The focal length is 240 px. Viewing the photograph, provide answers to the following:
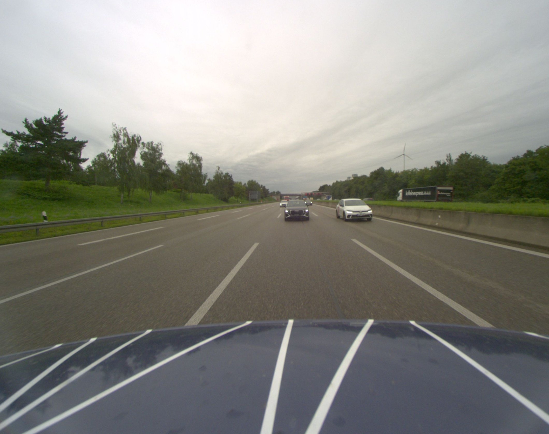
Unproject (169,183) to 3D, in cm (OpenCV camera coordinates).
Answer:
(-1808, -593, 4230)

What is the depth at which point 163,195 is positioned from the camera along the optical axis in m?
51.9

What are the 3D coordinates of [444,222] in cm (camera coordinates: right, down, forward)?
(749, 26, 986)

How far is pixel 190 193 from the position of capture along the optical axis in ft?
192

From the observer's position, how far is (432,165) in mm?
65355

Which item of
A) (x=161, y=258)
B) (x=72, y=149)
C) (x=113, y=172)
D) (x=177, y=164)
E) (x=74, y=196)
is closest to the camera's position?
(x=161, y=258)

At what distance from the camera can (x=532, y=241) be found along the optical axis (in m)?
6.05

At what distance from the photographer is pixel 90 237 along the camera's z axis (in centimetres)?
1316

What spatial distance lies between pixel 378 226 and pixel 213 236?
8684 millimetres

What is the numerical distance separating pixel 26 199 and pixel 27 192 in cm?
121

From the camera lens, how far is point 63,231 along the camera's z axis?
17.0 meters

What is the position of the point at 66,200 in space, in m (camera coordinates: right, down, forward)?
(-23.74, -1.97, 28.97)

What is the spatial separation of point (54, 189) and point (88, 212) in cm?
891

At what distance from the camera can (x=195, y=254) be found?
25.9 feet

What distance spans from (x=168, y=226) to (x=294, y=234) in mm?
10674

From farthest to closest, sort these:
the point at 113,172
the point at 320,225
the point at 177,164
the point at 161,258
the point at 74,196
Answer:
the point at 177,164 → the point at 113,172 → the point at 74,196 → the point at 320,225 → the point at 161,258

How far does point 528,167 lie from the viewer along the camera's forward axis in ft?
112

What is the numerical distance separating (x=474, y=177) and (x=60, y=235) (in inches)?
2586

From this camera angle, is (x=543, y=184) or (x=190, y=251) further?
(x=543, y=184)

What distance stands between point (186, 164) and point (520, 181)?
63.4 meters

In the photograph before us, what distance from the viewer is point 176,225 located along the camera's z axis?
59.5ft

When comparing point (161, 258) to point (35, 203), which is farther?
point (35, 203)

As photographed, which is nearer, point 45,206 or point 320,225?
point 320,225
